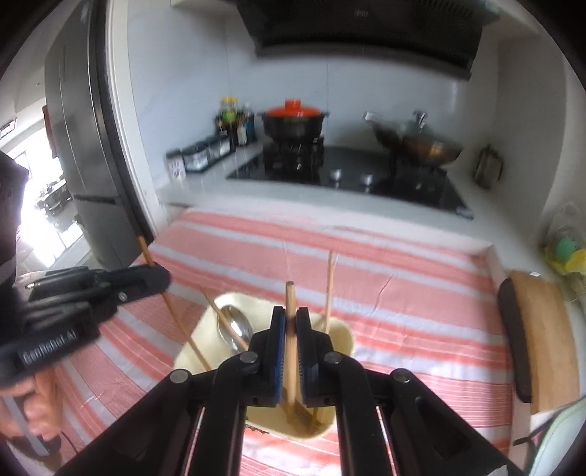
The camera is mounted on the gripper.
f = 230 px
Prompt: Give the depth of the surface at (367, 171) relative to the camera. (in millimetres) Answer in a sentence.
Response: In this image, the depth of the surface at (367, 171) is roughly 669 millimeters.

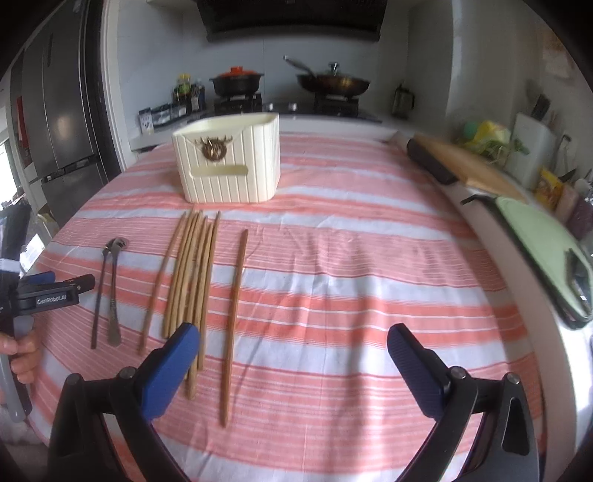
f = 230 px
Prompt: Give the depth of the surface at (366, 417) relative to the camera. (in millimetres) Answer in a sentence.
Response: In this image, the depth of the surface at (366, 417) is roughly 135 millimeters.

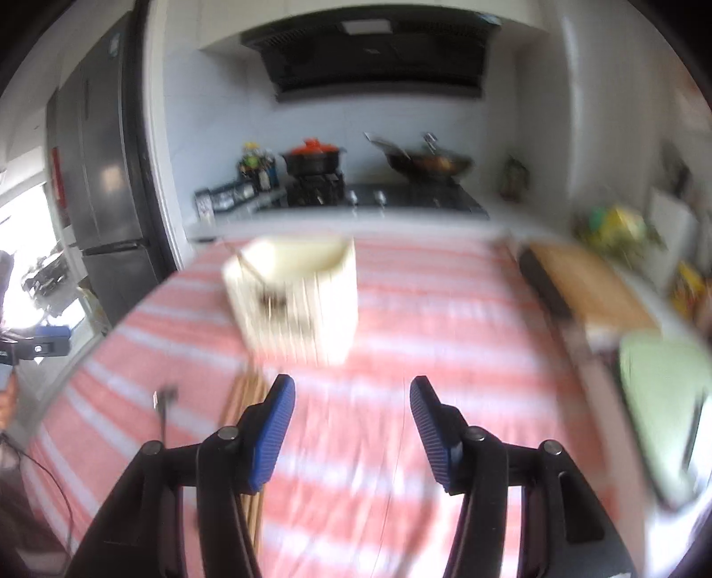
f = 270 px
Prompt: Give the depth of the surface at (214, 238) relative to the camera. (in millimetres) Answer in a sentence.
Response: In this image, the depth of the surface at (214, 238) is roughly 813 millimeters.

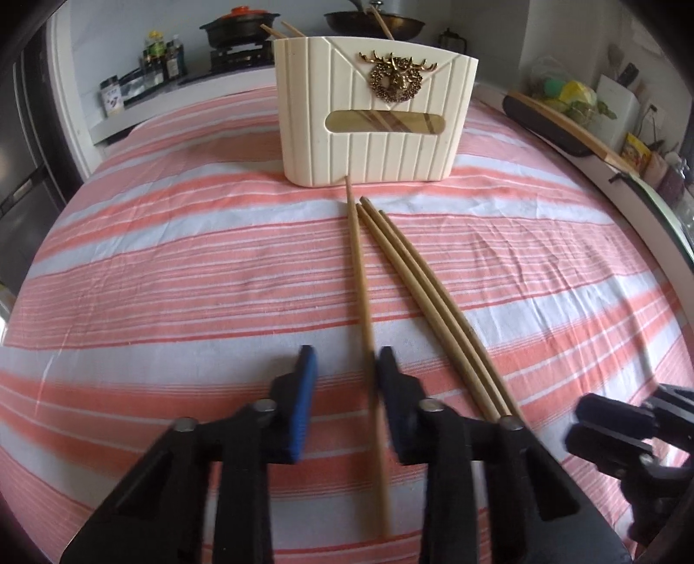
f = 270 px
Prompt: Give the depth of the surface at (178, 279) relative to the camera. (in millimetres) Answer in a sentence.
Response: In this image, the depth of the surface at (178, 279) is roughly 148 millimeters.

